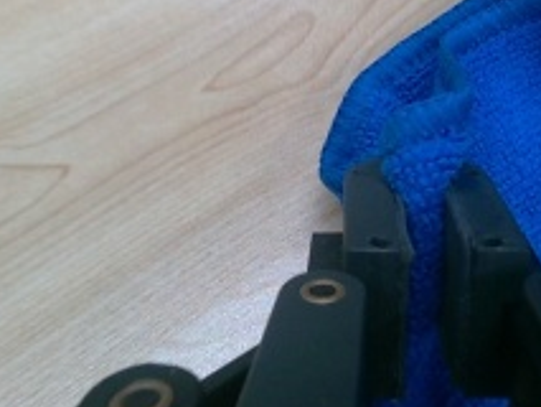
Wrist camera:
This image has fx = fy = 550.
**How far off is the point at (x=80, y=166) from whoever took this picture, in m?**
0.139 meters

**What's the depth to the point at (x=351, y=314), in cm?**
6.4 centimeters

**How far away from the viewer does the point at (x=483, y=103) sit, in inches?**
3.9 inches

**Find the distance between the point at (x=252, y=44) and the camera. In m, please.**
0.148 meters

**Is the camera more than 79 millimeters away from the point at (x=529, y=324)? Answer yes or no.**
No

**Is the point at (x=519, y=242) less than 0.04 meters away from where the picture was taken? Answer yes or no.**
No

